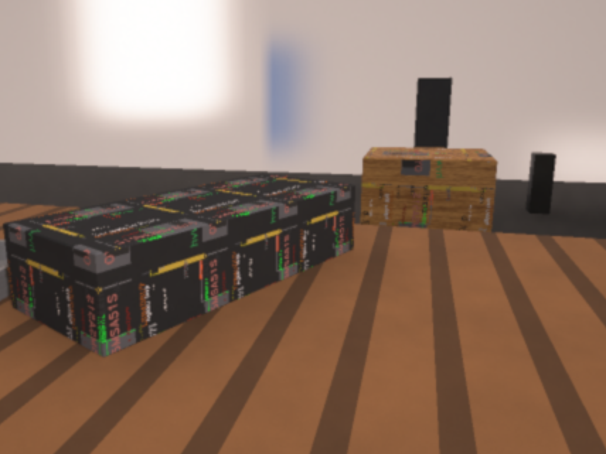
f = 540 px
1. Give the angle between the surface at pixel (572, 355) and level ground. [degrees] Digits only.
0
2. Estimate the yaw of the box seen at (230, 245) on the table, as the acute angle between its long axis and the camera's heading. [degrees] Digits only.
36
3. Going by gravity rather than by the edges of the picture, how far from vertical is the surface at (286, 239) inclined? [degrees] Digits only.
0
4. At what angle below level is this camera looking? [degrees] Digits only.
15
